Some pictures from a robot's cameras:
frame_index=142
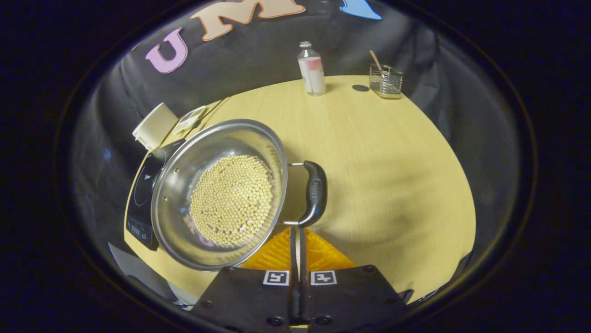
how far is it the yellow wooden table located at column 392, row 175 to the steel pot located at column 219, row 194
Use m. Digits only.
0.295
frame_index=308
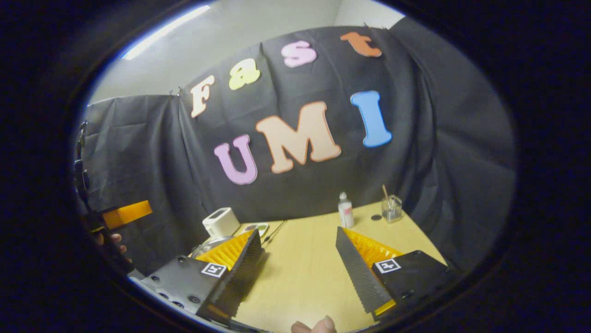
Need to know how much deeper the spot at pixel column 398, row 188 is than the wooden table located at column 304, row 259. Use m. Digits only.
0.231
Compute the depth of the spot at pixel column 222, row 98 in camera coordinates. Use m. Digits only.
0.750
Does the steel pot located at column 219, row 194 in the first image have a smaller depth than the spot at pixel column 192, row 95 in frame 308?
yes
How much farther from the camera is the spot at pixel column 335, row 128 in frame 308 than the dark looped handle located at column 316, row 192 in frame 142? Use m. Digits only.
0.521
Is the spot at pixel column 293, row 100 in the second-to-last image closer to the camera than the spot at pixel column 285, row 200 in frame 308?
yes
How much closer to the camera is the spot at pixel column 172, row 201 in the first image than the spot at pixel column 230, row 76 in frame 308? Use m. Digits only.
0.480
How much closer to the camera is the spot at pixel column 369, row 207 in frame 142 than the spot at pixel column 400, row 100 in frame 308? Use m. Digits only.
0.349
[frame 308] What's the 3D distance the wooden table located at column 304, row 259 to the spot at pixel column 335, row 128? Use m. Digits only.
0.634
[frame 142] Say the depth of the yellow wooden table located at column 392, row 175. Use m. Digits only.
0.199
